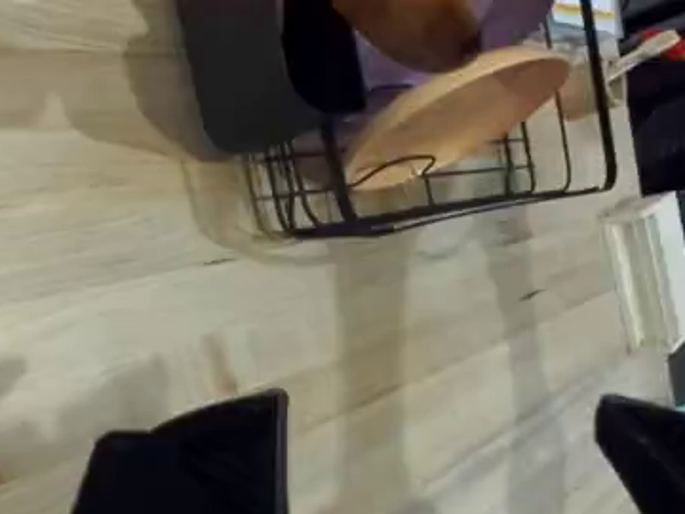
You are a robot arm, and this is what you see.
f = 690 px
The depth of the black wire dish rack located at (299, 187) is 52.3 centimeters.
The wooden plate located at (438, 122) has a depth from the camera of 53.2 centimeters.
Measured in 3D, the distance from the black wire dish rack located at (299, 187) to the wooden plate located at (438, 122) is 11.9 centimeters.
